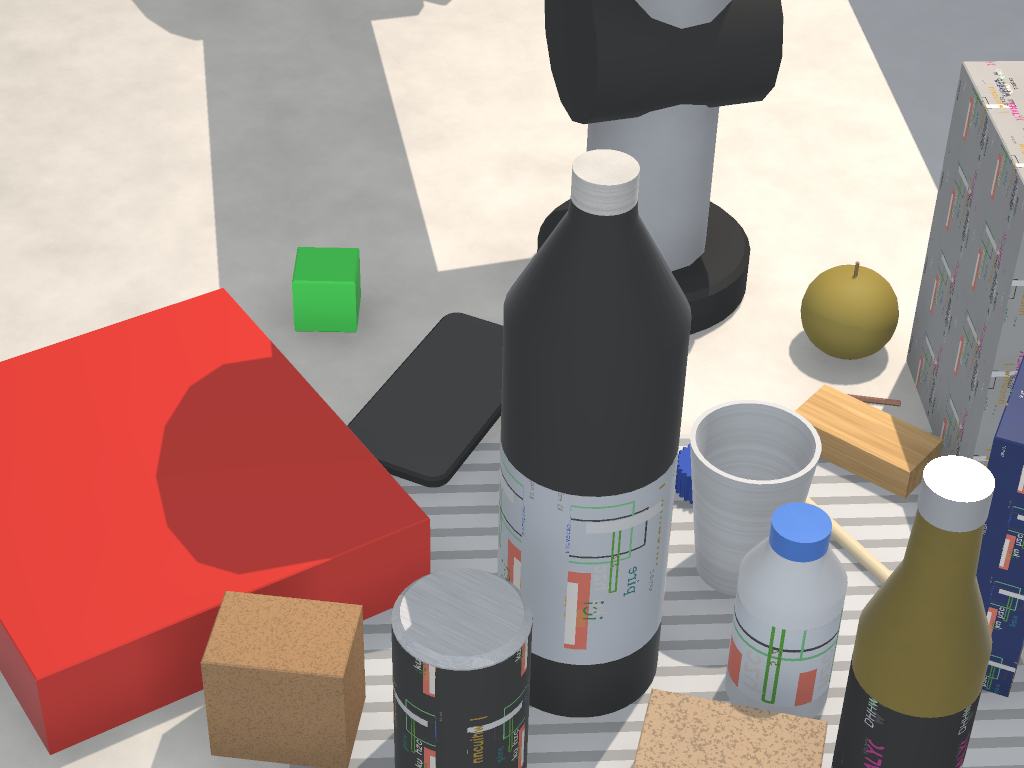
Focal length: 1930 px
- Could a parallel gripper set to 70mm close around the cube at x=326, y=289?
- Yep
- Can you measure the box at x=284, y=680 to the bottle at x=923, y=635? Tell me briefly.
- Roughly 310mm in a straight line.
- depth from camera for the box at x=284, y=680
Tell me briefly.
- Close to 944mm.
